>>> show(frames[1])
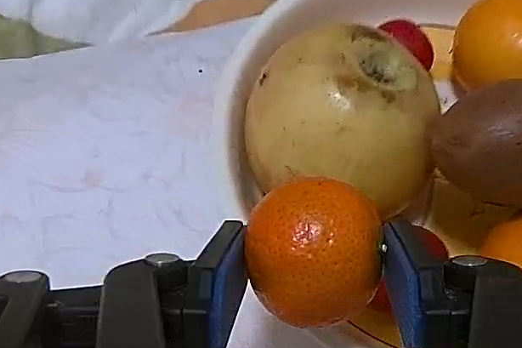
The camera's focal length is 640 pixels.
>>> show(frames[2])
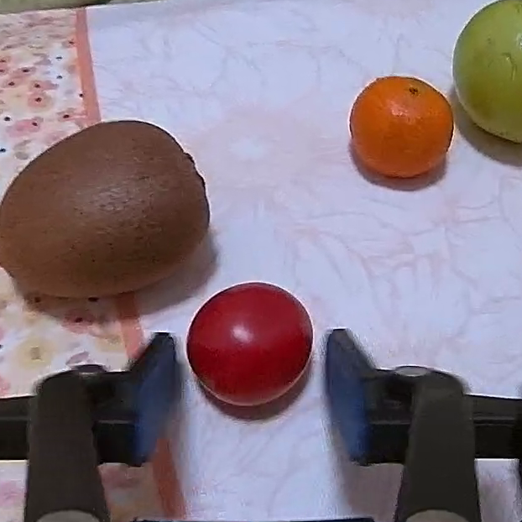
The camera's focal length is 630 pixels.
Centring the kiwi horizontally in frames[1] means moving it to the left.
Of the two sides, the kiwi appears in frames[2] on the left.
